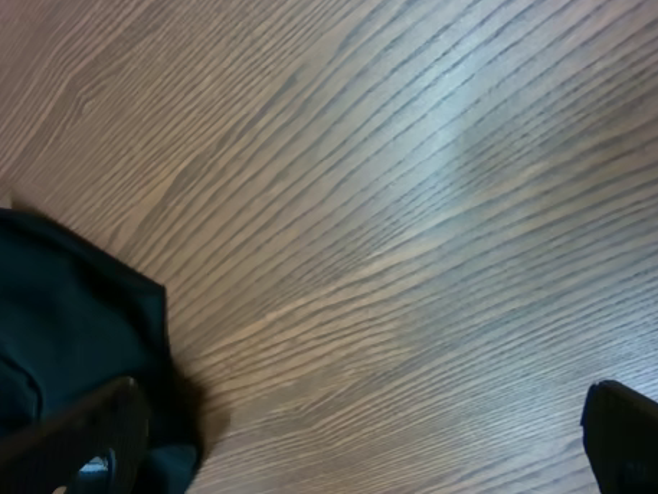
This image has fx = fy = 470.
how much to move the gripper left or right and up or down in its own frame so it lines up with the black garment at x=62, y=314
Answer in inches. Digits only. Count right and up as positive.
(-10.0, -6.0)
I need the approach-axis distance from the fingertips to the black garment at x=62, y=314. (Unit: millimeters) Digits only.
249
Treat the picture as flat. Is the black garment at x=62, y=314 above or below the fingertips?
above
